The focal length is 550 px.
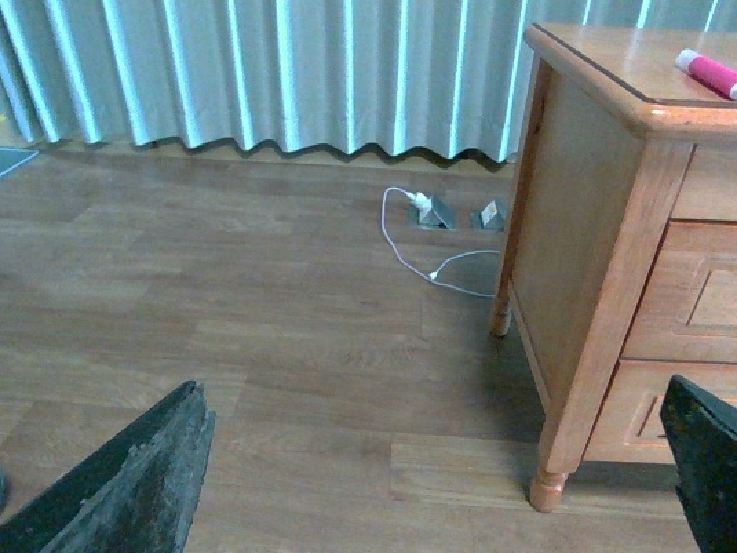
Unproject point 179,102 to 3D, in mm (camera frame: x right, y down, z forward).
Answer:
(-552, -508, 1627)

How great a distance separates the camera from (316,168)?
5.554 feet

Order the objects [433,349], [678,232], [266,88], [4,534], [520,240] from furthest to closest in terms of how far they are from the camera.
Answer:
[266,88] → [433,349] → [520,240] → [678,232] → [4,534]

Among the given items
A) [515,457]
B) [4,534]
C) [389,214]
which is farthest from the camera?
[389,214]

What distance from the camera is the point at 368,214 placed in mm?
1429

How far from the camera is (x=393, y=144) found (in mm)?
1679

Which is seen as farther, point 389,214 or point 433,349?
point 389,214

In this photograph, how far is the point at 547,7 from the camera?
145.7cm

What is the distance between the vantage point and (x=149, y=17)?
1545mm

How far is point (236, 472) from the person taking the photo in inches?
29.15

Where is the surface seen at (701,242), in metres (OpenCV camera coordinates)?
(0.282, -0.029, 0.459)

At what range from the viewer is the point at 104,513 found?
0.219 ft

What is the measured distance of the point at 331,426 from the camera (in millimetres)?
815

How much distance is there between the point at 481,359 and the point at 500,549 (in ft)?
1.177

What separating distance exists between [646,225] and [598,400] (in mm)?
204

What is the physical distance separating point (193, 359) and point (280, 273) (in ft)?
0.980

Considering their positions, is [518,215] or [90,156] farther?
[90,156]

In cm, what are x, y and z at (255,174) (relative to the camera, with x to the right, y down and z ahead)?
(-33.3, -30.0, 163.9)

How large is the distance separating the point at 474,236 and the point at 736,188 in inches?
35.91

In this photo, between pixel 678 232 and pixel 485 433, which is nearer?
pixel 678 232

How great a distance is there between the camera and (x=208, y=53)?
1590 mm

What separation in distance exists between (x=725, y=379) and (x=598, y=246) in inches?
8.06

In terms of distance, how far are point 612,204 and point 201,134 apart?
1502 mm
